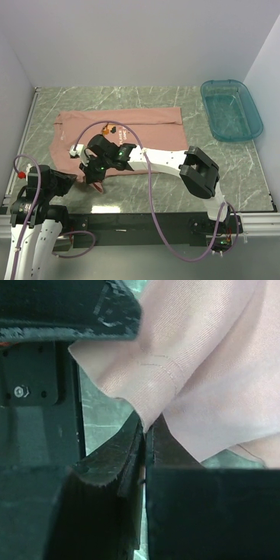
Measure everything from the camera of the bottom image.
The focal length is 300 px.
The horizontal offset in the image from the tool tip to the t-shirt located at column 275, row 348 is 3.2 inches to the right.
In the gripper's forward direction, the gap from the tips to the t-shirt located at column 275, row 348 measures 2.3 inches.
